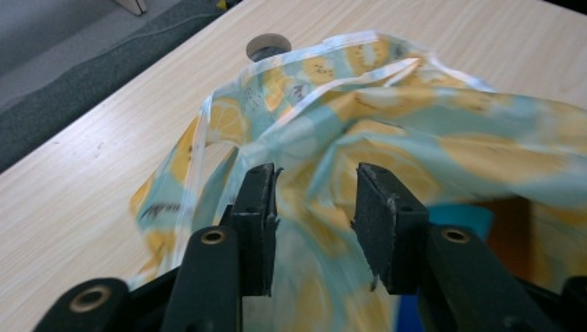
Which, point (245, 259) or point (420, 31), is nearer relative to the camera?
point (245, 259)

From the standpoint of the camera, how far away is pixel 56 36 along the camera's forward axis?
1.314 metres

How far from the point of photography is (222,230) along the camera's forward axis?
0.071 metres

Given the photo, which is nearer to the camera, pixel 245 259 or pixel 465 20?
pixel 245 259

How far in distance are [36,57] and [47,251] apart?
1.459 m

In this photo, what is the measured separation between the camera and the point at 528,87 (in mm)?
288

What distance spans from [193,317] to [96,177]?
263 mm

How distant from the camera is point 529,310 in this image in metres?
0.045

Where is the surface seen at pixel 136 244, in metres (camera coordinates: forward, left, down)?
(0.231, 0.122, 0.060)

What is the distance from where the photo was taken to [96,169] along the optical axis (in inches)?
10.40

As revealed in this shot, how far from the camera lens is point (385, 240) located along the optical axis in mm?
74

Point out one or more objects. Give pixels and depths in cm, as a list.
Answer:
- small dark round knob [269, 46]: 33.3 cm

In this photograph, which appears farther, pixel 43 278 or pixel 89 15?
pixel 89 15

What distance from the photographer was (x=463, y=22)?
335mm

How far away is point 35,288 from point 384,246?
264 millimetres

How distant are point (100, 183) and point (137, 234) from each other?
6.3 centimetres

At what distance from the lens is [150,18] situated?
134.5cm

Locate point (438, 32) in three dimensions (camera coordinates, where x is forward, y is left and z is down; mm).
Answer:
(330, -160, -148)
